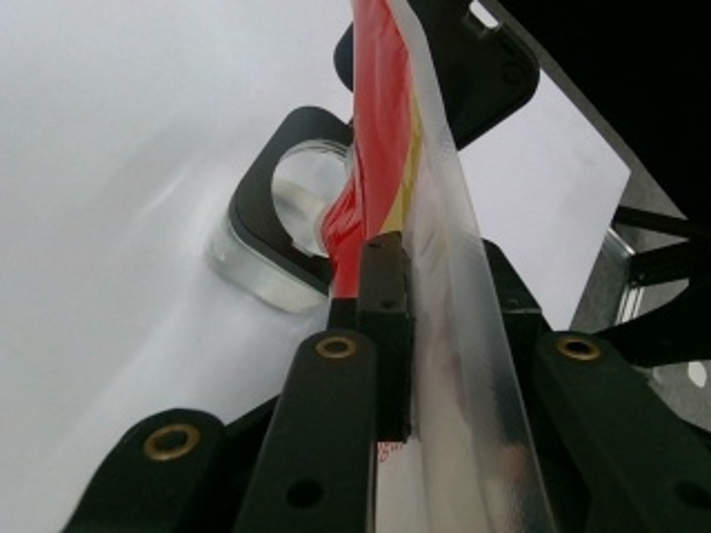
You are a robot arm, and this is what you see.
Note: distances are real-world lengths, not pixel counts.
Tell me how far it is between pixel (25, 174) and pixel (1, 480).
Answer:
About 14.1 cm.
How far off is pixel (83, 23) from whoever took this picture?
Answer:
About 27.0 cm.
How far from the camera would you say pixel (1, 480) is?
Answer:
About 21.5 cm.
What's the camera's distance to pixel (505, 309)?
Answer:
About 8.1 cm.
What is the distance between the camera and pixel (101, 365)?
Answer:
About 24.0 cm.
